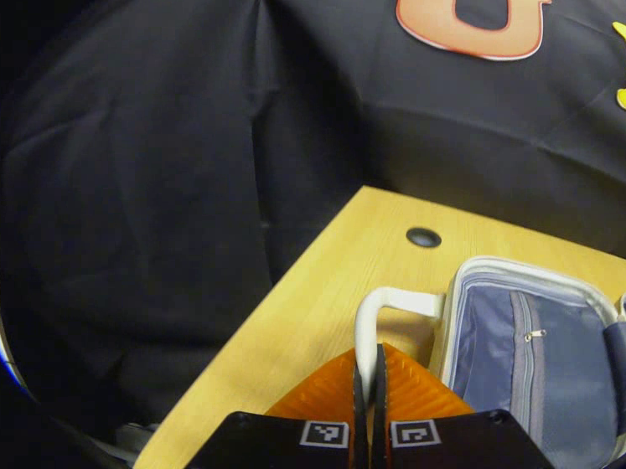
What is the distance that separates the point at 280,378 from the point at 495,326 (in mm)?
180

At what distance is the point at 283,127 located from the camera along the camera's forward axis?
49.1cm

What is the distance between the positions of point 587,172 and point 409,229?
37.9 centimetres

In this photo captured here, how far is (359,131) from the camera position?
0.451m

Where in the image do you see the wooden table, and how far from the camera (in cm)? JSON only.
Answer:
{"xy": [310, 301], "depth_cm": 25.8}

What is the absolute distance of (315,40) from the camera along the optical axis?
36.8cm

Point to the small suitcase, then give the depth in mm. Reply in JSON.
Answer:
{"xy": [511, 268], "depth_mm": 201}

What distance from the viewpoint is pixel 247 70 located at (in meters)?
0.404

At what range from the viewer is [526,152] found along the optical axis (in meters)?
0.332

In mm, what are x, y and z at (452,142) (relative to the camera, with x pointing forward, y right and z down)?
(390, 230, -184)

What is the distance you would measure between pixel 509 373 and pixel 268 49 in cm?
62.2

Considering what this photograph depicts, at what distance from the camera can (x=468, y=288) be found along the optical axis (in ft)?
0.647

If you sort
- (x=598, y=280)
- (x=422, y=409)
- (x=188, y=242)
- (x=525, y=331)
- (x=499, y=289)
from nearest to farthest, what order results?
(x=422, y=409), (x=525, y=331), (x=499, y=289), (x=598, y=280), (x=188, y=242)

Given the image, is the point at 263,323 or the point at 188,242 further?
the point at 188,242

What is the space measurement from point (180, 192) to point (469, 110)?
0.536 meters

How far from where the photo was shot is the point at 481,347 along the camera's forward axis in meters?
0.152

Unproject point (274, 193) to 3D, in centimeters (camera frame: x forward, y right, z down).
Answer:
(57.9, -8.7, -10.0)

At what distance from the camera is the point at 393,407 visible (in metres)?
0.079

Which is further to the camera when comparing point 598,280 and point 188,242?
point 188,242
